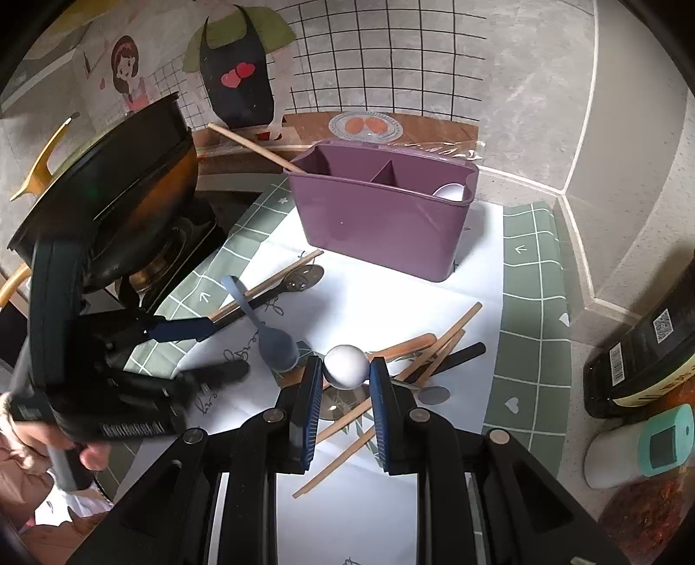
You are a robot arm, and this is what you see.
Q1. Locate a white spoon and estimate the distance from the camera (centimeters). Not visible? Then just say skip.
A1. <346, 366>, 11 cm

Q2. Next, the distance between the point at <510, 395> and the point at <533, 240>. No need to be exact.
A2. Around 20 cm.

Q3. Can the camera see the purple utensil caddy right now?
A3. yes

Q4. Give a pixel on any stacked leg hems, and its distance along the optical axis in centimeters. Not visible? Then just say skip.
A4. skip

Q5. Based on this photo, what's the distance between the point at <455, 278> and the scattered chopsticks located at <439, 348>? No need to be exact. Not visible? Then just say skip.
A5. It comes to 9 cm.

